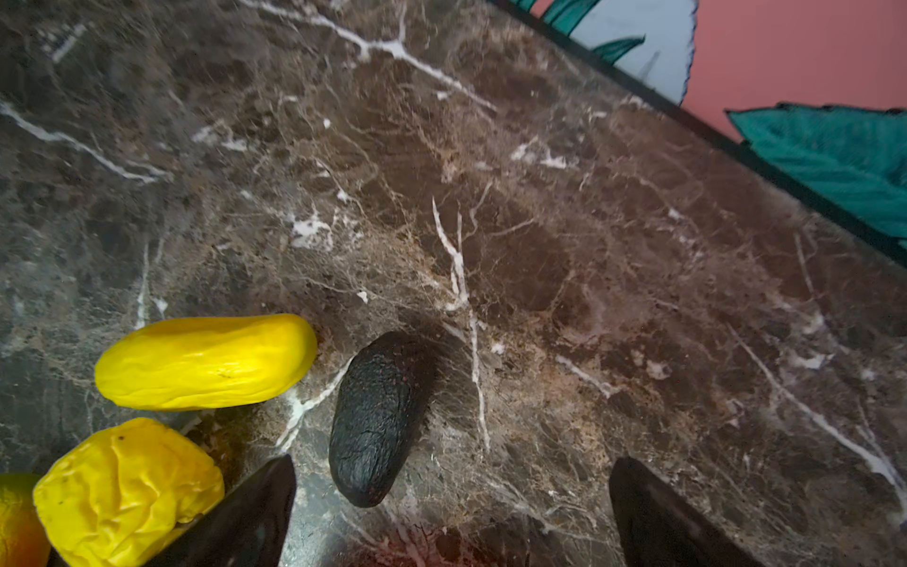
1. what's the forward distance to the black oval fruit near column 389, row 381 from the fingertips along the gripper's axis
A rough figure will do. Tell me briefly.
About 0.07 meters, forward only.
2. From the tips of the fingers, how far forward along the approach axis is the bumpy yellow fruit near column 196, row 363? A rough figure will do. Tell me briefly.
Close to 0.07 meters.
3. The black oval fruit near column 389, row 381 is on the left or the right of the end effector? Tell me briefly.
Left, that's it.
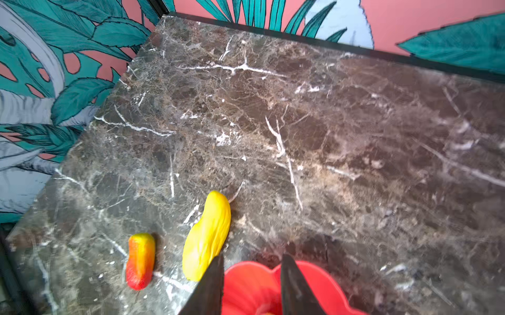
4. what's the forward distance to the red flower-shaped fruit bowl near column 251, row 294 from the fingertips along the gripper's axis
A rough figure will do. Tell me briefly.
About 0.08 meters, forward only.
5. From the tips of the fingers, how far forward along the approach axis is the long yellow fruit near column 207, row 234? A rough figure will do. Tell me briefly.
Close to 0.13 meters.
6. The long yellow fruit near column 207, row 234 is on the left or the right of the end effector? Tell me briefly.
Left, that's it.
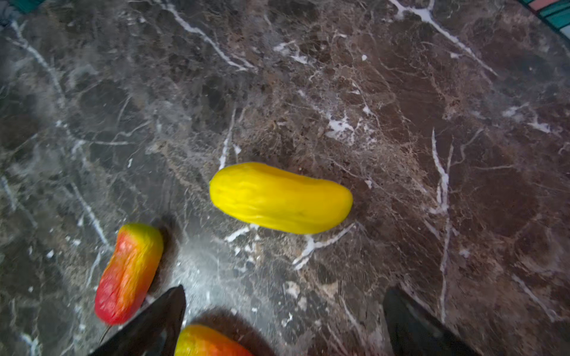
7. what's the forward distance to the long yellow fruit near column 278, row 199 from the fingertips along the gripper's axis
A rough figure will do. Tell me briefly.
About 0.07 meters, forward only.
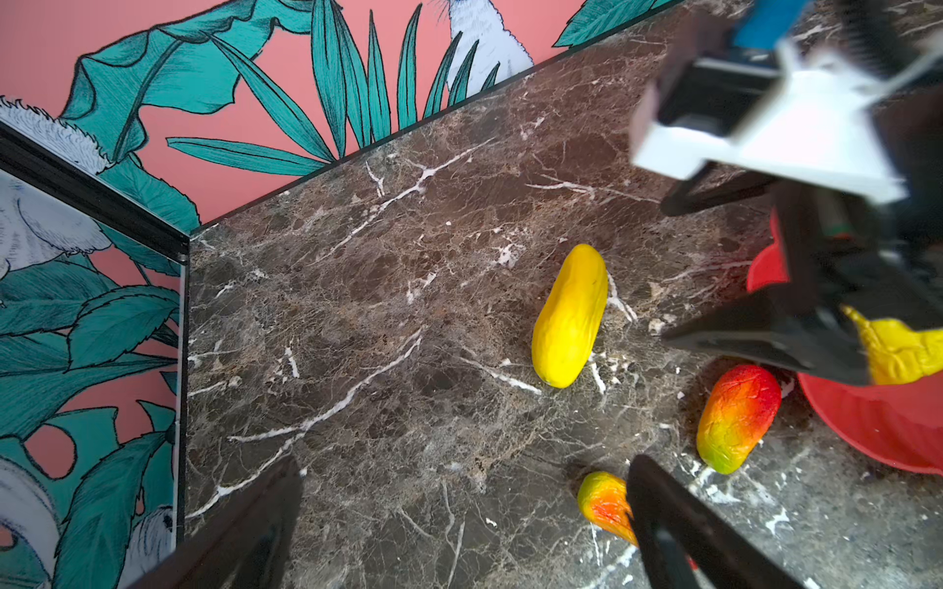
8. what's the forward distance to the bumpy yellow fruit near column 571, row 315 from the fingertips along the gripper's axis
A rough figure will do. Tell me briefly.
About 0.17 meters, forward only.
